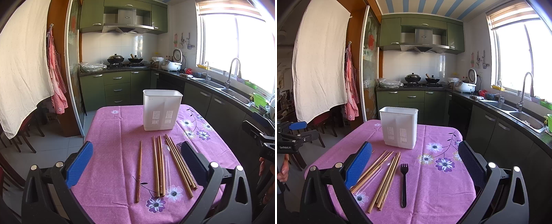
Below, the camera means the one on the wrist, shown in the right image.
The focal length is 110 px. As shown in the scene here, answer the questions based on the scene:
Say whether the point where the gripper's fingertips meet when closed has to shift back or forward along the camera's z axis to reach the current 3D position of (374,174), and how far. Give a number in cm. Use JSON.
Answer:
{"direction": "forward", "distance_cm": 15.7}

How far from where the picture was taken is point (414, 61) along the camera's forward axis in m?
2.152

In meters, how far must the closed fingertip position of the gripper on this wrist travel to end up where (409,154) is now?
0.292

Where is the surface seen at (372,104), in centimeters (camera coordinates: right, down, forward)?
(-69.2, -15.3, 167.5)

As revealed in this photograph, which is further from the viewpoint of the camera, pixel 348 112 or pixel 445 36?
pixel 445 36

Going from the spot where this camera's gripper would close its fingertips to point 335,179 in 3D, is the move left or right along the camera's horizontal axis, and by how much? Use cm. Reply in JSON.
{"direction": "left", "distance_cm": 5.7}

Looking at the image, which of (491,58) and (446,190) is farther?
(491,58)

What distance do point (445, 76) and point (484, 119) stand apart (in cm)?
172.6

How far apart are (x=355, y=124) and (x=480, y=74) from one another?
219.5 centimetres

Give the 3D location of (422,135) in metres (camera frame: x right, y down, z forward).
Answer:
(0.046, 0.111, 0.526)

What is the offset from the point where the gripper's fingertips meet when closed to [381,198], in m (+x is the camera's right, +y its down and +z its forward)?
(-0.085, 0.188, 0.077)

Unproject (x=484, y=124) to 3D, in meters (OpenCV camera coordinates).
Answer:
(0.664, 0.102, 0.827)

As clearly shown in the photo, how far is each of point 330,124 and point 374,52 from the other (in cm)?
159.5

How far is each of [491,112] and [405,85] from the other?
1686 millimetres

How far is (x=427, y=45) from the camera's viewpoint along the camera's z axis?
5.418 feet

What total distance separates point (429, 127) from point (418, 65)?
1943 mm

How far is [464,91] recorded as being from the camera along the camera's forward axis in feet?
4.837

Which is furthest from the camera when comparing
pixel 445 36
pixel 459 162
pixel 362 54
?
pixel 445 36

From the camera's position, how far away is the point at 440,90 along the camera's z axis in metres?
1.855

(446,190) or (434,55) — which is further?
(434,55)

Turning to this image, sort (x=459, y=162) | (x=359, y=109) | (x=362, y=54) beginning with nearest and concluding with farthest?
(x=459, y=162) < (x=362, y=54) < (x=359, y=109)

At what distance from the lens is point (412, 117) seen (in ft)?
1.205

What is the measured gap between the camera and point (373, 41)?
1407mm

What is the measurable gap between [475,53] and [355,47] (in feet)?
6.619

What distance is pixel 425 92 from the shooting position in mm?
1861

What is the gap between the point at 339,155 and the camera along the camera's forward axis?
341mm

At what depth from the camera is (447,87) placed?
6.452 feet
